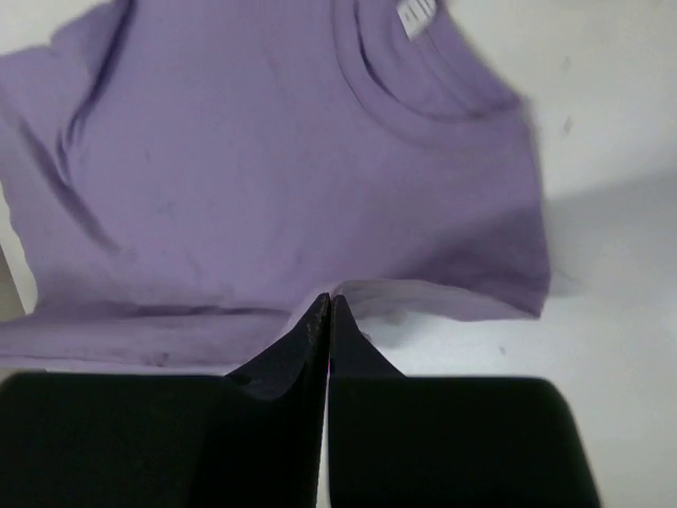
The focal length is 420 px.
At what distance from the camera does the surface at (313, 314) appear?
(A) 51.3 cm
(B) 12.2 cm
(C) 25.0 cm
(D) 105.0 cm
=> B
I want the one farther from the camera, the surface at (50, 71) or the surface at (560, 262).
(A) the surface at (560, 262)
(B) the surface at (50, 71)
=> B
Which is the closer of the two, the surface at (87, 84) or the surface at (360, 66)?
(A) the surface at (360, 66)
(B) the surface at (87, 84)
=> A
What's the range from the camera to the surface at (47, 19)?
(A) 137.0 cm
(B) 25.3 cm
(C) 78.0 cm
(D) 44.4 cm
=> D
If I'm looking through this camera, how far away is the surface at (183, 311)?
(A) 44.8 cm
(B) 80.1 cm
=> A
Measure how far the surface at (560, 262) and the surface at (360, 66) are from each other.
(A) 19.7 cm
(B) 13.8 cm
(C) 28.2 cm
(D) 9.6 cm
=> A
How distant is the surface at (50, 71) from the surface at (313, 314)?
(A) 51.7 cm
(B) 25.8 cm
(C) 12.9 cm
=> A
